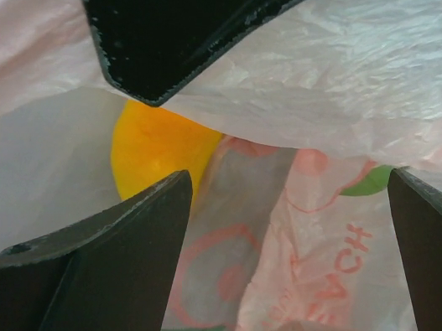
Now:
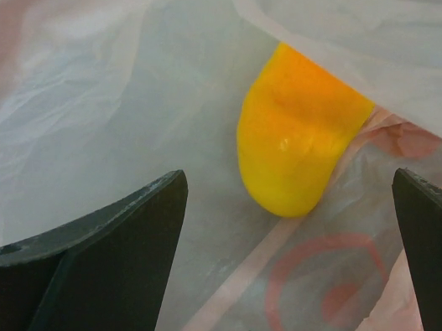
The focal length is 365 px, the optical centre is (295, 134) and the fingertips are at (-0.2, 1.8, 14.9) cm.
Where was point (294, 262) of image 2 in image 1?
[191, 259]
